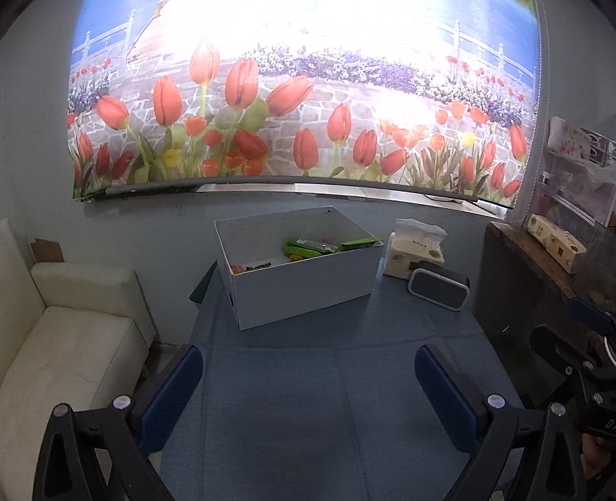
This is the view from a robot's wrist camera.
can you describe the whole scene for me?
two black robot arms reach in from the bottom corners over a table with a dark blue-grey cover. at the far end there's an open white box with some green packets in it, next to a tissue box and a small dark rounded object with a pale rim. behind it is a window covered by a bright blind printed with red tulips, with a cream sofa off to the left.

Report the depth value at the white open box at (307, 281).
43.2 cm

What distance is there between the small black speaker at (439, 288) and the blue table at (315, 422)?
37.5 cm

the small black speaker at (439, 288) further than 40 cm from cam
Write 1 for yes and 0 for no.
1

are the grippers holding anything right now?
no, nothing

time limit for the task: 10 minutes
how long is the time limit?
10 minutes

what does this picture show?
a pair of black robot arms over a dark blue-grey table with an open white box on it, in front of a tulip-print window blind.

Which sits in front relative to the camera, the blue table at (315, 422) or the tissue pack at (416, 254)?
The blue table

